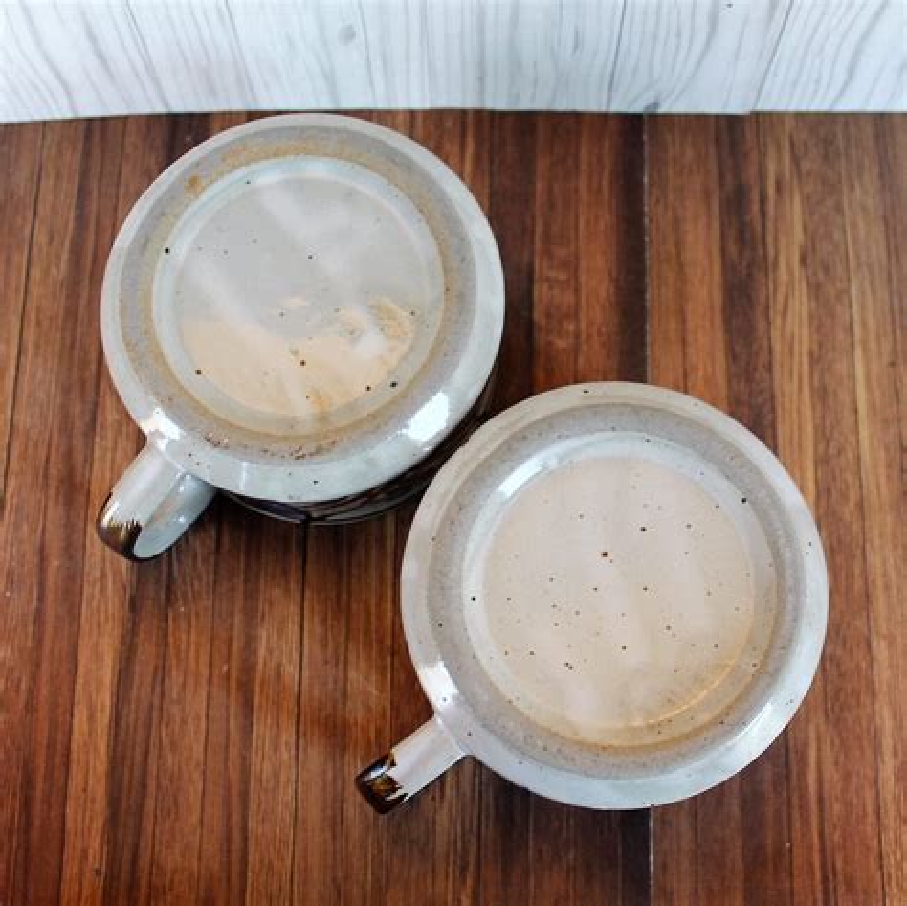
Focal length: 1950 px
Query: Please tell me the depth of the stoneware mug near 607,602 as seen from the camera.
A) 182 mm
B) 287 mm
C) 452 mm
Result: C
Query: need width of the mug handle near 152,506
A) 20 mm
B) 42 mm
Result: A
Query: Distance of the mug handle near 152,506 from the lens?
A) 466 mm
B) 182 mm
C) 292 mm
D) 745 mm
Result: A
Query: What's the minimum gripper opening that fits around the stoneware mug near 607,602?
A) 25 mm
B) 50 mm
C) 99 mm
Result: C
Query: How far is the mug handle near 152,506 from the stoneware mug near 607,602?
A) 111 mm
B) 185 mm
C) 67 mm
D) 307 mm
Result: A
